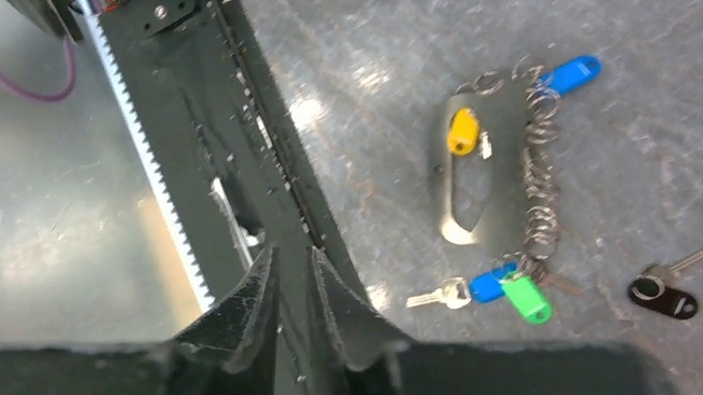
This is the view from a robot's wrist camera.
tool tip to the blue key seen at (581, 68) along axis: 22.4 centimetres.
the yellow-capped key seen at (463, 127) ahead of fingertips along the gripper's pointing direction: 20.8 centimetres.
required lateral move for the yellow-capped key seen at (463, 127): Right.
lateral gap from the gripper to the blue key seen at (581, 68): Right by 22.3 centimetres.
